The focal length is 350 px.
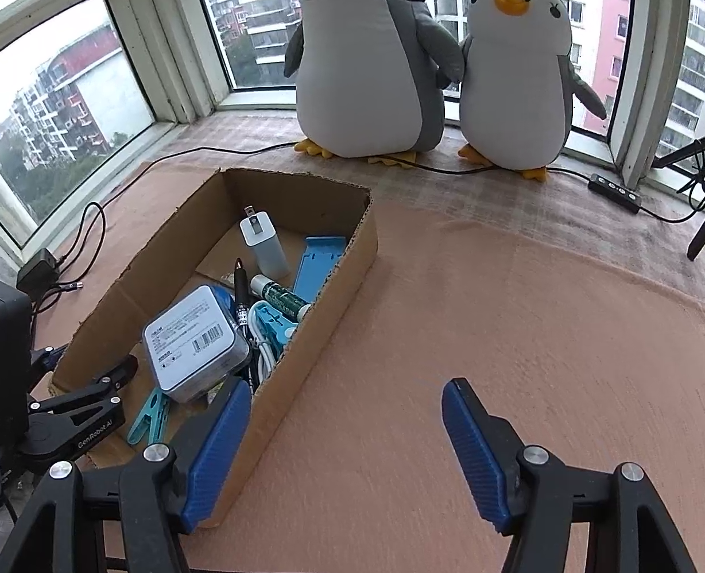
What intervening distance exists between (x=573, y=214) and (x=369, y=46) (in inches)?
10.50

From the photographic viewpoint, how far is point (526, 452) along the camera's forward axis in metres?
0.072

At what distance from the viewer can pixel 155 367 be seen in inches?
8.60

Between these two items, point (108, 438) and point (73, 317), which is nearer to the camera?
point (108, 438)

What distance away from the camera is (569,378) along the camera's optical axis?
0.215 metres

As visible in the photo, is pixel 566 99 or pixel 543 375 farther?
pixel 566 99

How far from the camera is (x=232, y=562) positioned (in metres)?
0.168

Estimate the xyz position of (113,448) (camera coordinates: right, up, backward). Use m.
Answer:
(-0.176, -0.119, -0.197)

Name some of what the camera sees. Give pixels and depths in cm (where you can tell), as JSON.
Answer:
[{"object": "box", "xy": [320, 283]}, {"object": "bench", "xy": [515, 351], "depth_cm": 23.5}]

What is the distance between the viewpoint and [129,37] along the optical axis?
41.5 centimetres

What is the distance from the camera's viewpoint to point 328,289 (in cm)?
21.7

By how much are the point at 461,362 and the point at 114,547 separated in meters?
0.306

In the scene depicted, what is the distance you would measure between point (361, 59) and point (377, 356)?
281 millimetres

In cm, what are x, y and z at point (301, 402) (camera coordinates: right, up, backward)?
(-3.5, -8.1, -23.5)

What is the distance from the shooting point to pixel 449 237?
1.016 ft

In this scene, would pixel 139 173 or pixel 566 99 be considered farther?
pixel 139 173

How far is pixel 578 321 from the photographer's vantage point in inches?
9.45

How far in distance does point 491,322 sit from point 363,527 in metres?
0.171
